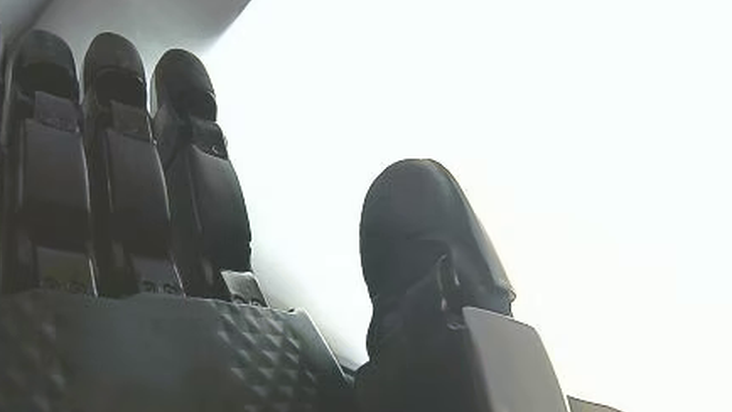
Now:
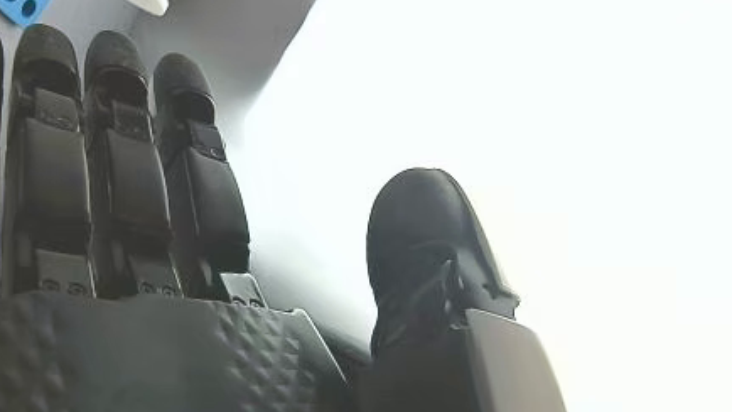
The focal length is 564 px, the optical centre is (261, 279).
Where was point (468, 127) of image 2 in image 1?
[412, 111]
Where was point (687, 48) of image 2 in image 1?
[607, 72]
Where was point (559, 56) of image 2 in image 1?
[501, 58]
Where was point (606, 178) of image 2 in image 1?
[526, 178]
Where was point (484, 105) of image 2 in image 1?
[430, 92]
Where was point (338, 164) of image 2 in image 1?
[285, 126]
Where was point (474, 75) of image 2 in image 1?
[425, 62]
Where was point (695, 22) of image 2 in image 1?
[617, 51]
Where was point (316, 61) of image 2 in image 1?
[279, 19]
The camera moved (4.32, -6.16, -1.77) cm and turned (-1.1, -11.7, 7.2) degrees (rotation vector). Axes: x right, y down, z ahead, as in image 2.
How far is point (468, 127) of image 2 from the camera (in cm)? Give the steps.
In image 1: (412, 111)
Lens distortion: small
Without the rotation = (412, 111) rotated by (1.1, 11.7, -7.2) degrees = (520, 59)
Shift in y = 59 - 127 = -68 px
Pixels from centre = 59 - 279 = -220 px
Depth = (focal length * move down - pixels from centre * move ahead) / shift = (564 * (-6.16) - (-220) * (-1.77)) / (-68) = (-3474.24 - 389.4) / (-68) = -3863.64 / (-68) = 56.8 cm
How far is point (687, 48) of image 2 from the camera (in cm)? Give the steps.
In image 1: (607, 72)
Lens distortion: too large to triangulate
Depth ≈ 50.5 cm
